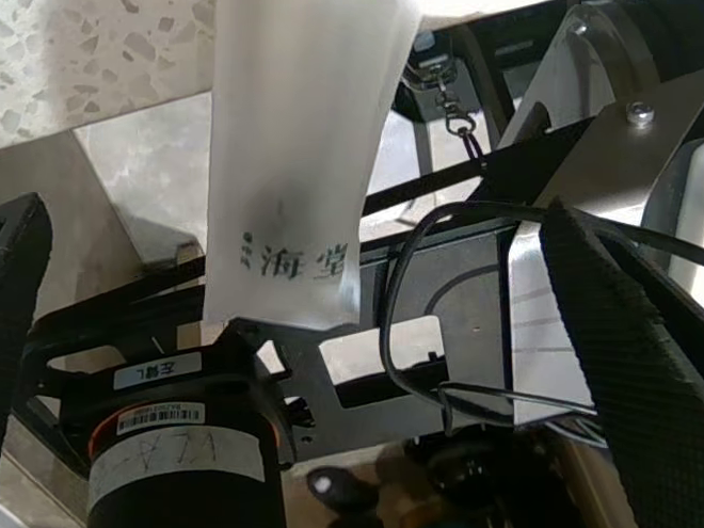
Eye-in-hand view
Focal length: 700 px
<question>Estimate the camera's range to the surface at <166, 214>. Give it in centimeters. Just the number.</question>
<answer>128.2</answer>
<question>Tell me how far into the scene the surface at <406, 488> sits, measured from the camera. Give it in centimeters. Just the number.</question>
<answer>228.8</answer>
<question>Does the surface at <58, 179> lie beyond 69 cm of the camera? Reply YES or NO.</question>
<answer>YES</answer>
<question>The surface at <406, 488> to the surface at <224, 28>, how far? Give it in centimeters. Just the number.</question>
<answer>230.7</answer>
